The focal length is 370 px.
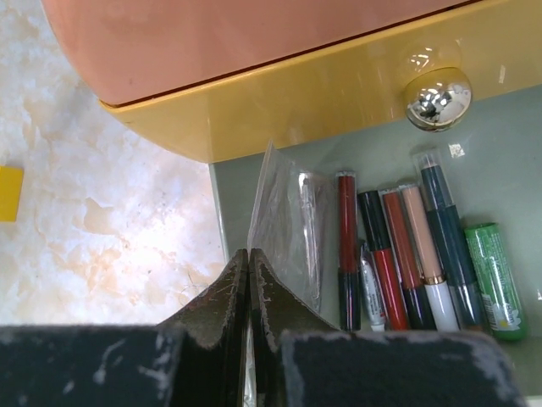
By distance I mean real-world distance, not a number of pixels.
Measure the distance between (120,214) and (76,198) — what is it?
0.159 ft

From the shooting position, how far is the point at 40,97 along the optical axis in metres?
0.340

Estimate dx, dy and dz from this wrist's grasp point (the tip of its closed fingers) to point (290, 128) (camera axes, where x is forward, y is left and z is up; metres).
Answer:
(0.007, -0.017, 0.053)

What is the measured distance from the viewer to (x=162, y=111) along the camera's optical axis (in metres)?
0.121

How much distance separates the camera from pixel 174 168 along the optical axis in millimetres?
303

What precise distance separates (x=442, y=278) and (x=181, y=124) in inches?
7.38

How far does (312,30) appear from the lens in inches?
3.76

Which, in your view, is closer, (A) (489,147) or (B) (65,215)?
(A) (489,147)

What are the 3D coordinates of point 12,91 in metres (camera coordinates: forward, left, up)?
(0.348, 0.254, 0.109)

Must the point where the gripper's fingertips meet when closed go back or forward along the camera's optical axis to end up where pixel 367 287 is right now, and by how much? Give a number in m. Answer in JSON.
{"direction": "forward", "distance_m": 0.088}

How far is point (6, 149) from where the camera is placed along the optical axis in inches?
13.54

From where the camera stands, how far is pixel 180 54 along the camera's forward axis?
0.316 ft

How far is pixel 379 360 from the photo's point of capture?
33 mm

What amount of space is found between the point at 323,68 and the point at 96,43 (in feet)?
0.207

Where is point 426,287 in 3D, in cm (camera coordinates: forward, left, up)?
(23.5, -9.9, -5.3)

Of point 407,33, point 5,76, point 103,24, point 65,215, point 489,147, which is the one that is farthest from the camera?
point 5,76

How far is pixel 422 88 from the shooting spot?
128 millimetres

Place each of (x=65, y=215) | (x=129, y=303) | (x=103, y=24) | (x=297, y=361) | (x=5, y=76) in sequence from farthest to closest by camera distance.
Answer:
(x=5, y=76), (x=65, y=215), (x=129, y=303), (x=103, y=24), (x=297, y=361)

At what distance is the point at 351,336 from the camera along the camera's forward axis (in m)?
0.034

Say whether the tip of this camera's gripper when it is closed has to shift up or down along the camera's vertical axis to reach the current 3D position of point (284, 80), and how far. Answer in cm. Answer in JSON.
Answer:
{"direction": "up", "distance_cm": 6.0}

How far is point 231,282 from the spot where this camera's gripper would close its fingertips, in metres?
0.045

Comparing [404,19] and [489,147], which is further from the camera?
[489,147]

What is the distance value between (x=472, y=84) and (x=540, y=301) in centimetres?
15.1

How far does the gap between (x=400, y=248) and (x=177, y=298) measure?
6.91 inches

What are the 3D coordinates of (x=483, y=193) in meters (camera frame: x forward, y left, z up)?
(0.222, -0.127, 0.006)

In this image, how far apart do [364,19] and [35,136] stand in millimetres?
347

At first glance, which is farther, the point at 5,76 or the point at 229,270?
the point at 5,76
